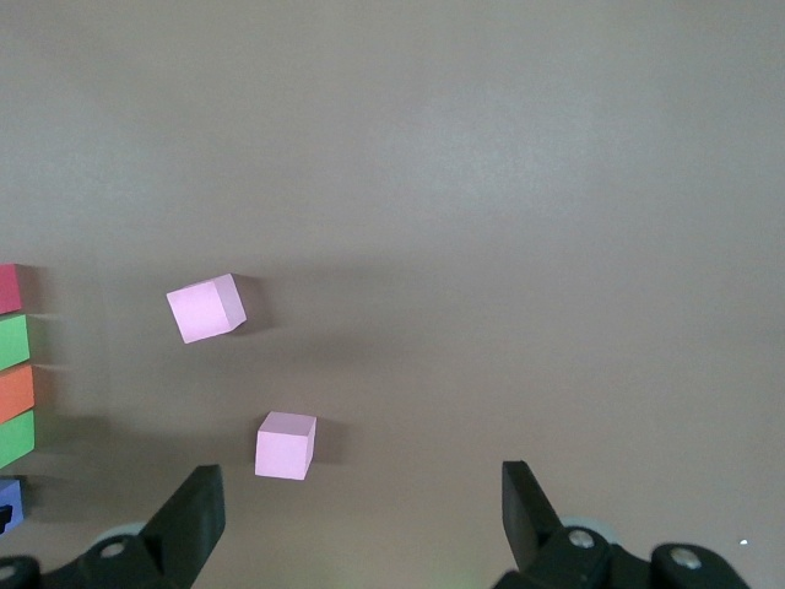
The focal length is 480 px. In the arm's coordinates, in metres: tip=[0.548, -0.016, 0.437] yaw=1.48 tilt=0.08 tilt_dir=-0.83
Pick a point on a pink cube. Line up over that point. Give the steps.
Pink cube: at (209, 309)
Spot straight below the gripper: (401, 282)
Offset right in the image ≈ -0.221 m
Offset up in the image ≈ -0.020 m
Image right, in the arm's axes = (cos(yaw), sin(yaw)) = (cos(1.48), sin(1.48)) = (0.091, 0.996)
Image up, in the arm's axes = (-sin(yaw), cos(yaw)) = (-0.996, 0.091)
Move = offset right × image right + offset up × image up = -0.221 × (0.091, 0.996) + (-0.020) × (-0.996, 0.091) = (0.000, -0.222) m
New position = tip + move = (0.548, -0.016) + (0.000, -0.222) = (0.548, -0.238) m
Length of the move = √(0.000² + (-0.222)²) = 0.222 m
Lined up before moving (within 0.02 m)? 0.222 ≥ 0.02, so no
